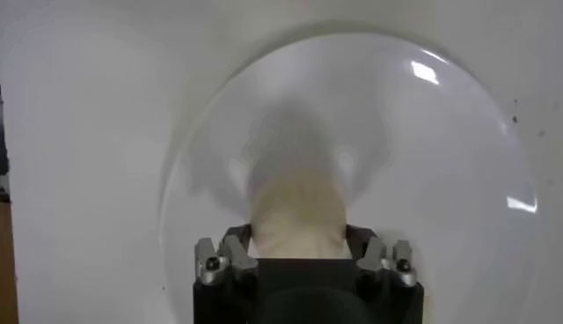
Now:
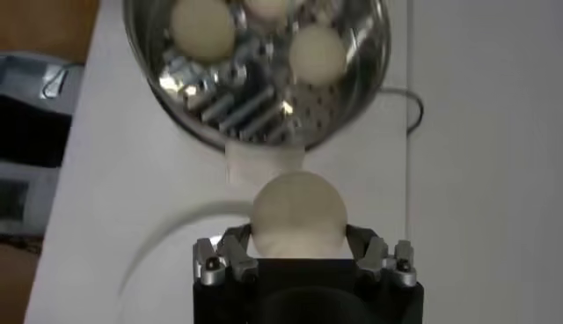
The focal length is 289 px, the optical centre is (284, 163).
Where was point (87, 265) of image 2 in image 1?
[91, 172]
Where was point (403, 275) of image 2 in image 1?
on the gripper
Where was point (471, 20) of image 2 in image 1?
out of view
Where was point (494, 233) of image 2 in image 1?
out of view
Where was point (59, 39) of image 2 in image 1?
out of view
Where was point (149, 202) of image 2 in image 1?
[171, 44]
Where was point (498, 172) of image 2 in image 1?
out of view
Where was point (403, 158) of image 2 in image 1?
out of view
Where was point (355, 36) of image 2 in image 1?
out of view
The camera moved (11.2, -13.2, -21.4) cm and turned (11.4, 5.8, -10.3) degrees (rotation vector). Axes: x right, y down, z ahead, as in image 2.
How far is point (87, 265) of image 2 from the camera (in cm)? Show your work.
In image 1: (91, 172)
Lens distortion: small
Corrected for the turn = (91, 172) rotated by (-11.4, -5.8, 10.3) degrees = (38, 192)
Shift in y = 192 - 265 = -73 px
Pixels from centre = 192 - 163 = 29 px
Depth = (focal length * move down - pixels from centre * move ahead) / shift = (289 * (-13.2) - 29 * (-21.4)) / (-73) = (-3814.8 - (-620.6)) / (-73) = -3194.2 / (-73) = 43.8 cm
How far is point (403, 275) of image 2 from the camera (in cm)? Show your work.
In image 1: it moves with the camera, so can't triangulate
Depth by eye: about 14.7 cm
